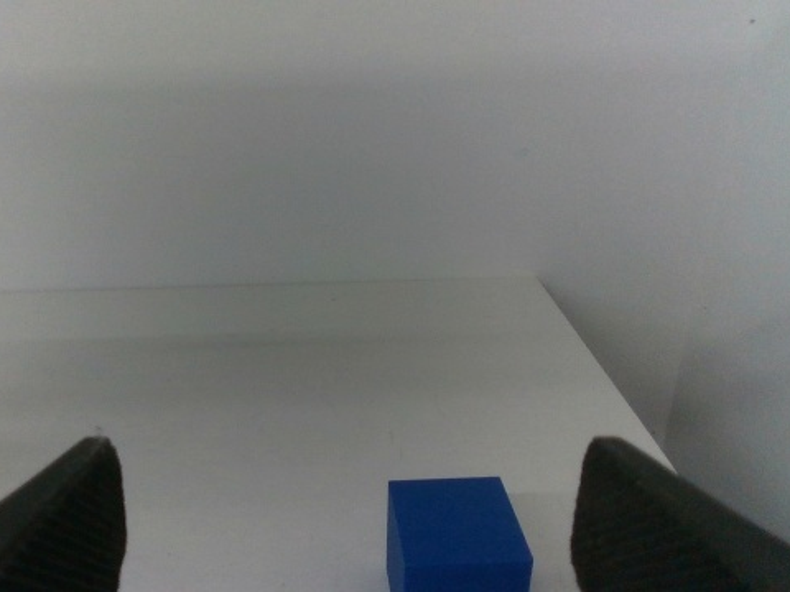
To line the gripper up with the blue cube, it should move 2.2 inches right and 4.9 inches down.
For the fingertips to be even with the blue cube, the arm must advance 6.2 inches.
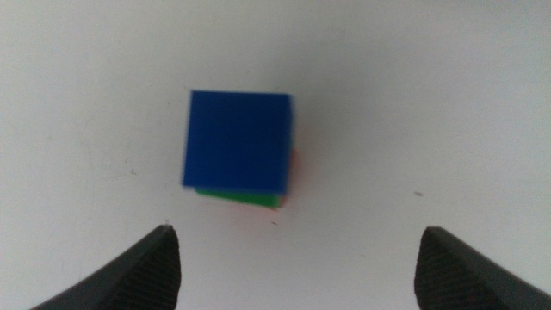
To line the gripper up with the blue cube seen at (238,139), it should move 1.0 inches left and 0.5 inches up.
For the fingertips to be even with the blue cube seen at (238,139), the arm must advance 3.3 inches.
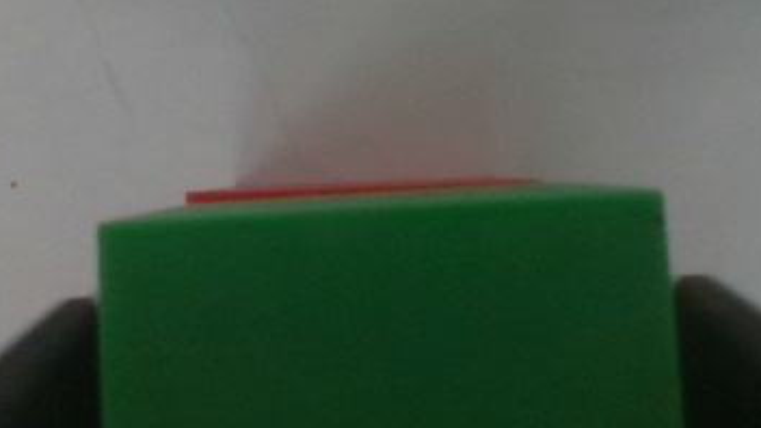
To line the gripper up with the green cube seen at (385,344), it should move 0.1 inches left and 0.9 inches up.
